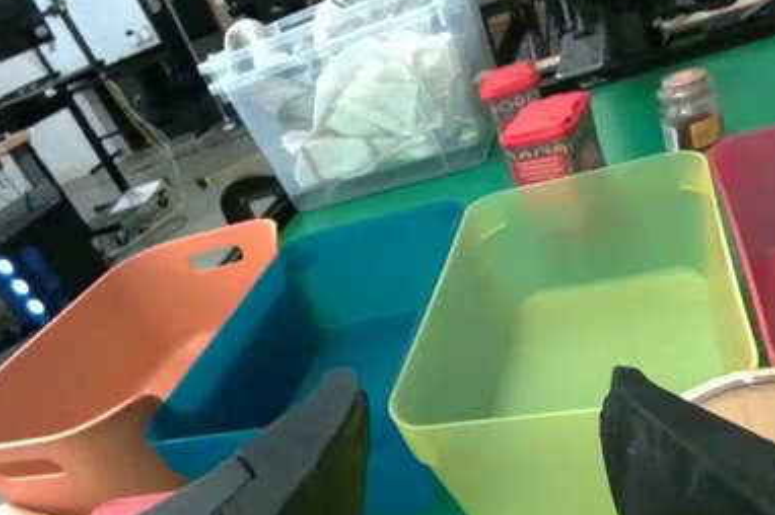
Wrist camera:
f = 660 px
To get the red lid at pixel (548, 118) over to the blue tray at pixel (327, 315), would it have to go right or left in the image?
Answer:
left
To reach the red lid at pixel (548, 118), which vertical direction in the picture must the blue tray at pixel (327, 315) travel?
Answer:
up
